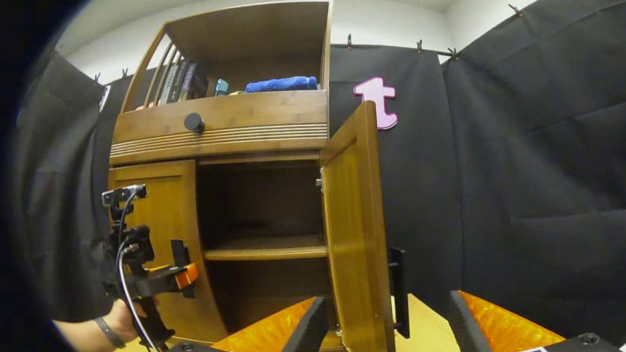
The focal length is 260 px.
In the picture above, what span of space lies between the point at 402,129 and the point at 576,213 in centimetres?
87.7

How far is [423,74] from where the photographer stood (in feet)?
3.94

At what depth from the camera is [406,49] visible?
1237mm

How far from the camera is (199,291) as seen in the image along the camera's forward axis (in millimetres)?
492

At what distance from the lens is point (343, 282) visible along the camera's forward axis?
41.4 cm

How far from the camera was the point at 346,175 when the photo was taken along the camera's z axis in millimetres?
343

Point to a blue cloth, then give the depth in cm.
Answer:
(282, 84), 59.8 cm

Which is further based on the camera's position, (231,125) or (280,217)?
(280,217)

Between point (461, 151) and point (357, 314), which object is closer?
point (357, 314)

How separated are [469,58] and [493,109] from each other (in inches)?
16.80

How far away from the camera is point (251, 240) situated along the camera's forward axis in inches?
27.61

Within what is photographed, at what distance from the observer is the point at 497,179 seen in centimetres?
90.3

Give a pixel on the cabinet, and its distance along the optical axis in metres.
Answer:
[222,127], 0.549 metres

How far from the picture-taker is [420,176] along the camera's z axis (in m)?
1.10

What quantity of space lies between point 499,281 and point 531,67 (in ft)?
3.62

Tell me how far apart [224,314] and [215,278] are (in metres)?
0.11

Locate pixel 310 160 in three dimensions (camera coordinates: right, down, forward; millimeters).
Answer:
(-7, -40, 566)

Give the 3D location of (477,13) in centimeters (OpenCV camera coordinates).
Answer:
(117.1, -155.4, 134.7)
